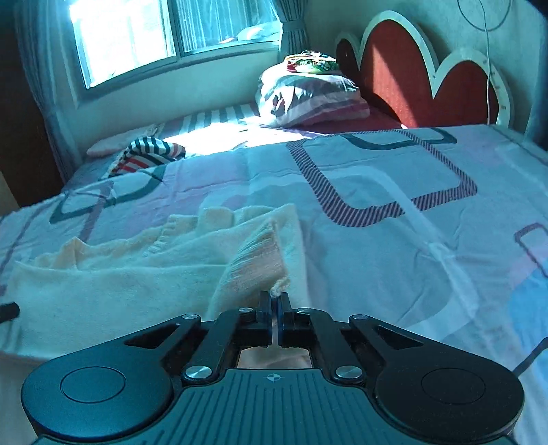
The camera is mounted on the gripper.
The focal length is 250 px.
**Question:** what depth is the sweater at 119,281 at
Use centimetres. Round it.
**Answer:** Around 21 cm.

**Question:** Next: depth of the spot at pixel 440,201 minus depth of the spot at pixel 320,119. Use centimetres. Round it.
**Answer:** Around -89 cm.

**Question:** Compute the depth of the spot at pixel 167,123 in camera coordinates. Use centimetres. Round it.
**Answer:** Around 159 cm.

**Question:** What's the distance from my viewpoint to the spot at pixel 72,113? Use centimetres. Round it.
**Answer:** Around 136 cm.

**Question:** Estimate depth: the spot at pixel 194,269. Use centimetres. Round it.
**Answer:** Around 21 cm.

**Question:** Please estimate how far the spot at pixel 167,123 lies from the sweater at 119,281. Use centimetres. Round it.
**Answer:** Around 174 cm.

